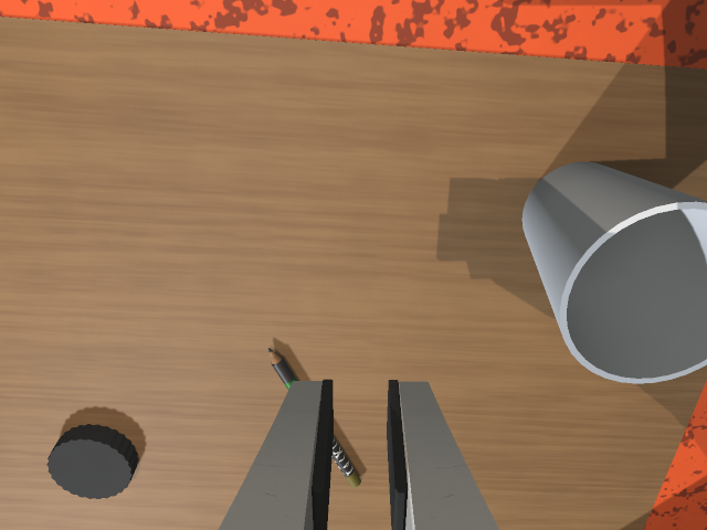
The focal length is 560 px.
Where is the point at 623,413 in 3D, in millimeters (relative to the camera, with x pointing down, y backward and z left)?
(108, -406, -197)

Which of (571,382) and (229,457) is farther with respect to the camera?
(229,457)

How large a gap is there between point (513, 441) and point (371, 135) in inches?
9.94

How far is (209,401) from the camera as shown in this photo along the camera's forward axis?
0.394 m

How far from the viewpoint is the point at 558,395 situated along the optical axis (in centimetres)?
39.8

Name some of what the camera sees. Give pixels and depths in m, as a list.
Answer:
- cup [643, 273]: 0.309 m
- pen [338, 452]: 0.408 m
- cap [93, 462]: 0.398 m

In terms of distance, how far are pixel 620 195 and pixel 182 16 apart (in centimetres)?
22.9

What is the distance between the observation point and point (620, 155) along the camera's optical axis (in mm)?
321

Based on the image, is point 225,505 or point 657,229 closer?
point 657,229

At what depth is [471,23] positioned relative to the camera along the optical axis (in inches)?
11.39

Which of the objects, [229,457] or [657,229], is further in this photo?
[229,457]

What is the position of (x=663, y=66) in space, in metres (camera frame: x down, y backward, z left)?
(-0.107, -0.299, -0.167)

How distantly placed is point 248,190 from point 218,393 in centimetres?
15.1

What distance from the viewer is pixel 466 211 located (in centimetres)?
33.4

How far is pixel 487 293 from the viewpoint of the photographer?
14.15 inches

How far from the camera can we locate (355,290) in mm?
357

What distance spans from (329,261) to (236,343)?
8.7 centimetres

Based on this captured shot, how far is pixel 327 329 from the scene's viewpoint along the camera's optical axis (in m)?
0.370
